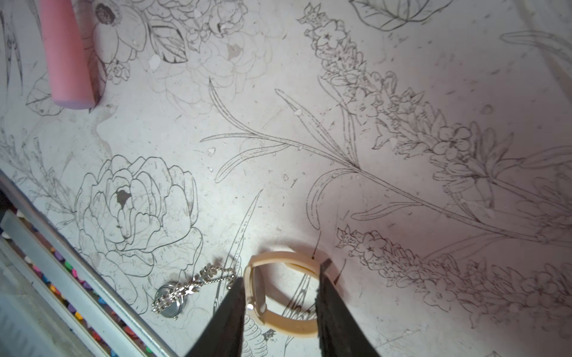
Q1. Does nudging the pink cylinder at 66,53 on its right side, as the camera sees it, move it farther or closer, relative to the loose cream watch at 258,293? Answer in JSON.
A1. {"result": "farther"}

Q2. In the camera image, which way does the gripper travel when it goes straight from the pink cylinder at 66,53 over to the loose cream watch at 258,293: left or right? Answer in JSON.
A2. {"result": "right"}

